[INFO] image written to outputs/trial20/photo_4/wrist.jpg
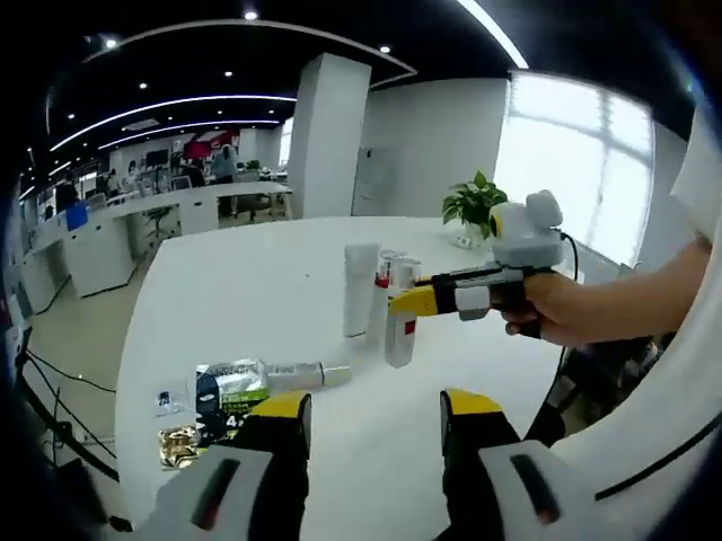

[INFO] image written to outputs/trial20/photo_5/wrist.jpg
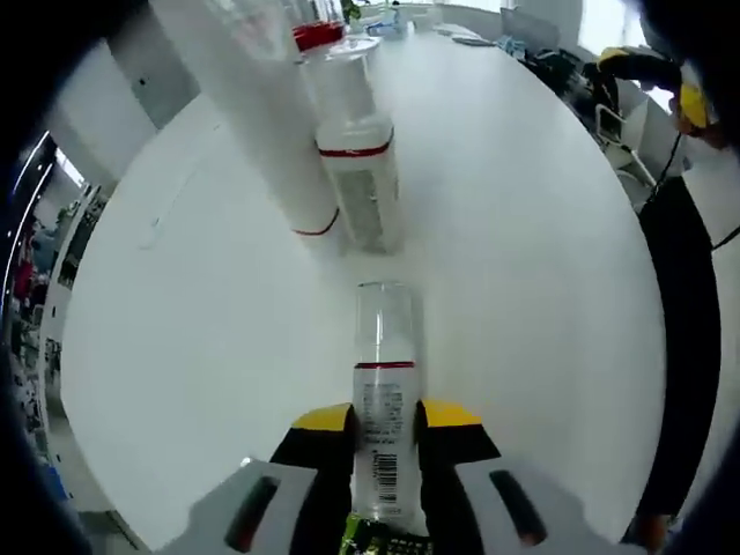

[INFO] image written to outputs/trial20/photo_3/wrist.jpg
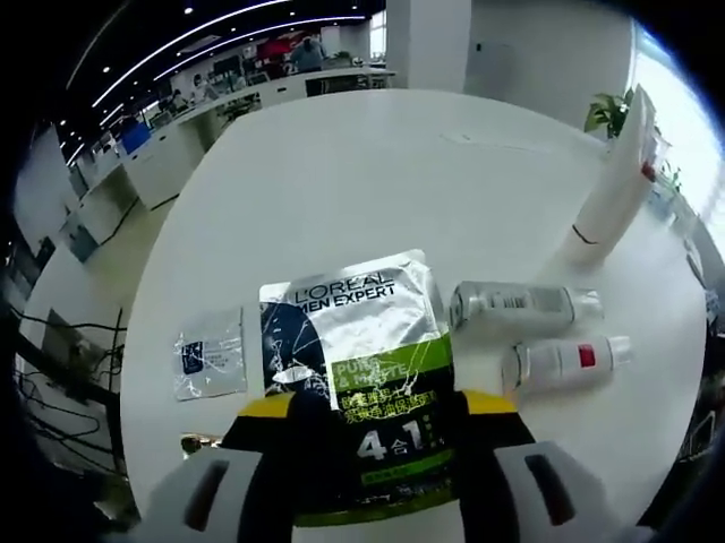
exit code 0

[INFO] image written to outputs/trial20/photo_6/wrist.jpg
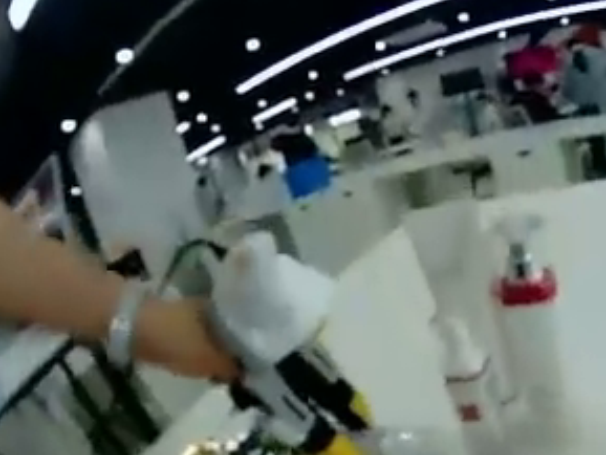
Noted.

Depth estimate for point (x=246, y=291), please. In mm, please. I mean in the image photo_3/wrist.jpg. 162
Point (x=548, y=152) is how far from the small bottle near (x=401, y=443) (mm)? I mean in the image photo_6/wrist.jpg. 2159
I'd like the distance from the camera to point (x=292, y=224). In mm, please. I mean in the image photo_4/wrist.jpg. 1022
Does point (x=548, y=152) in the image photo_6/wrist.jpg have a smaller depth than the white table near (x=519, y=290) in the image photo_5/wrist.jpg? No.
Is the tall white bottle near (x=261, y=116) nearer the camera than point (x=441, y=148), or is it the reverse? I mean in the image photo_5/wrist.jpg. tall white bottle near (x=261, y=116)
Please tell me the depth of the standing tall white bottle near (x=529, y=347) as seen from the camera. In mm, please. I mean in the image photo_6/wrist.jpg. 238
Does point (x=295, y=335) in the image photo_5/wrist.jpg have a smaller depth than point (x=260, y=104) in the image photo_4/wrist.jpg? Yes.
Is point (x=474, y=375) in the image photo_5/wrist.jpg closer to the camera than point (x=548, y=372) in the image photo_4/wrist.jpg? Yes.
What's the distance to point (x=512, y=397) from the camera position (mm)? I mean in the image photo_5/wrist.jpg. 117
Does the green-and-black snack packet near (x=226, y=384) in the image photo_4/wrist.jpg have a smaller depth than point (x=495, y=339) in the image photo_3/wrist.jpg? No.
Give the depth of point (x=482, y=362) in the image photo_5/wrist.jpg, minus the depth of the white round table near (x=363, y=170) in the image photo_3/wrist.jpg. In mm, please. -128
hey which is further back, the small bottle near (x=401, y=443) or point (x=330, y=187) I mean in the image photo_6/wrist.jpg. point (x=330, y=187)
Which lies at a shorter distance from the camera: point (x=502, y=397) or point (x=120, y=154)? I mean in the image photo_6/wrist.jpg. point (x=502, y=397)
